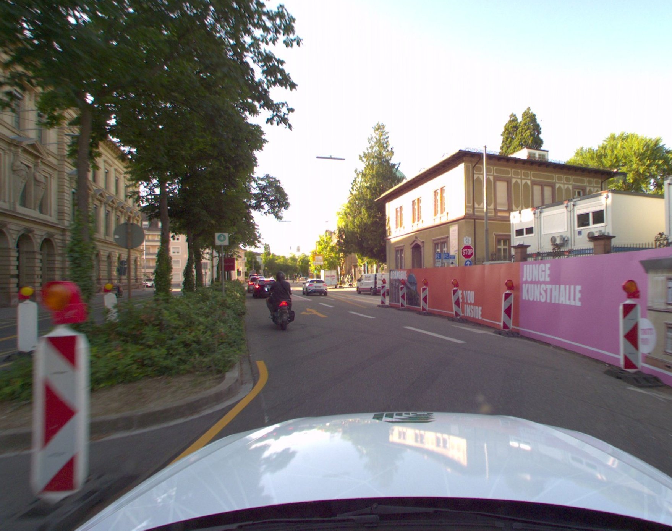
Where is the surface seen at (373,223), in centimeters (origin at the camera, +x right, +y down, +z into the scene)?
(466, -490, 4371)

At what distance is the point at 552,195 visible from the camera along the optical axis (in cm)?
2728

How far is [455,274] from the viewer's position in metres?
13.6

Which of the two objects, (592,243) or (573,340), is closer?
(573,340)

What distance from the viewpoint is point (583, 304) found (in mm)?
6648

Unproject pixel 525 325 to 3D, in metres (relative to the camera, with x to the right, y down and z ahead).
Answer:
(4.97, 1.56, 9.02)

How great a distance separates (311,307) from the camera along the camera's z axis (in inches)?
763

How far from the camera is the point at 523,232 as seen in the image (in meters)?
23.3

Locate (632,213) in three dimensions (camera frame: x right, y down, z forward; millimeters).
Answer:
(14817, -2594, 16397)

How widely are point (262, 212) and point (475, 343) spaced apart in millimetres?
18750

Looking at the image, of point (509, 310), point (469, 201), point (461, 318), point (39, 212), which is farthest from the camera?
point (39, 212)

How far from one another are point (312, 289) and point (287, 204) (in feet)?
33.3

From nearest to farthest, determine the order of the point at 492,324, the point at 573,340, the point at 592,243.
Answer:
the point at 573,340, the point at 492,324, the point at 592,243

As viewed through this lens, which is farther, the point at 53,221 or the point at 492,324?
the point at 53,221

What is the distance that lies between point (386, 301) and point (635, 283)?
1837cm

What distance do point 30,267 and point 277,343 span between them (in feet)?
91.1

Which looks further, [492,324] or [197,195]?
[197,195]

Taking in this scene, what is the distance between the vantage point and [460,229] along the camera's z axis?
2631cm

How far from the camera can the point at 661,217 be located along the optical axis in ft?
55.5

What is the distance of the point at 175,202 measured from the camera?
16731 millimetres

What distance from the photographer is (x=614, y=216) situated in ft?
52.6

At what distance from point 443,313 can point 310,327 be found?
6.17m

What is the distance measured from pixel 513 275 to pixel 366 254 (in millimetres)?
34103
